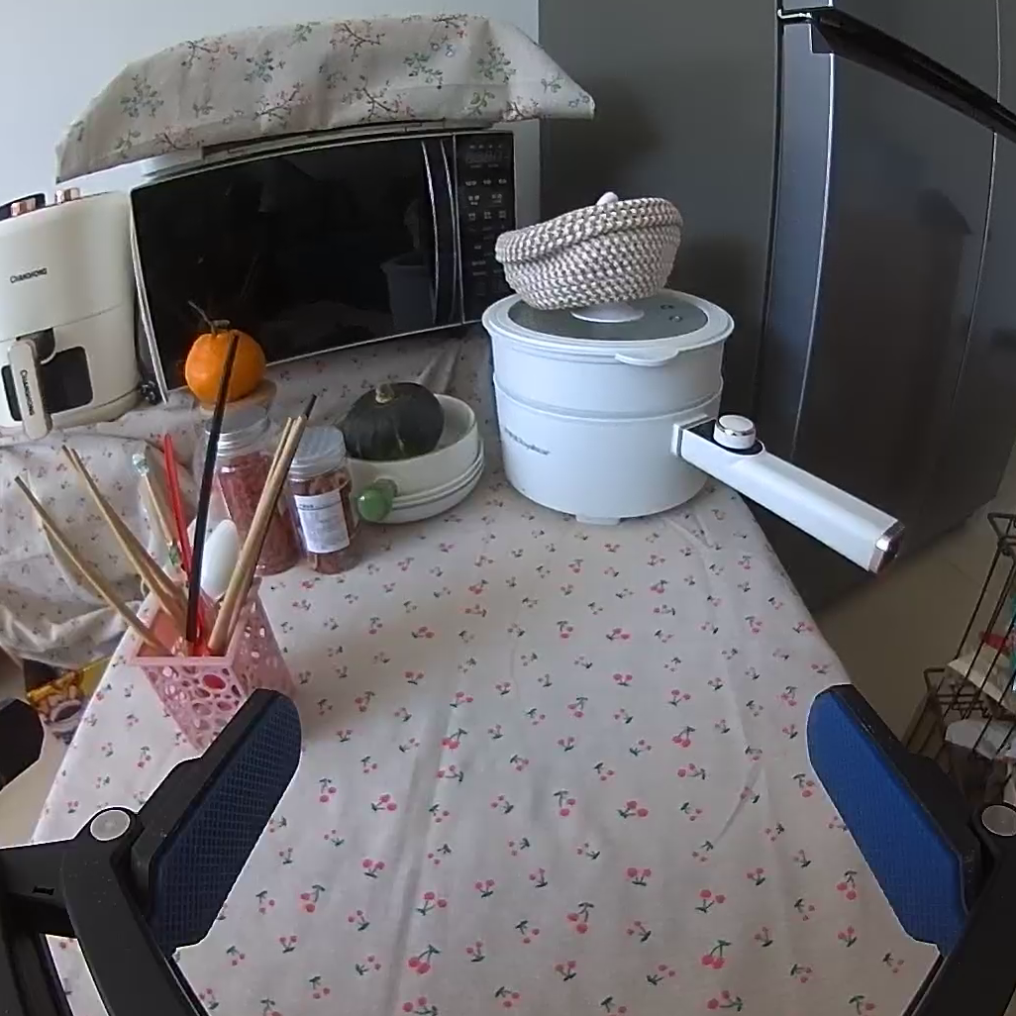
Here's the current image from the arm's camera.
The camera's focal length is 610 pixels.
(1) Would you mind estimating how wide the green squash is? Answer in centimetres. No need to be exact. Digits only.
Solution: 10
(2) Which is further into the scene, the pink holder or the white cooker at (610,427)?
Solution: white cooker
(3) I'd like the distance from the camera to the microwave. Answer in centimetres. No need to be exact. Digits only.
Solution: 58
(4) Depth comparison between the green squash and the black chopstick: which is farther?
Solution: green squash
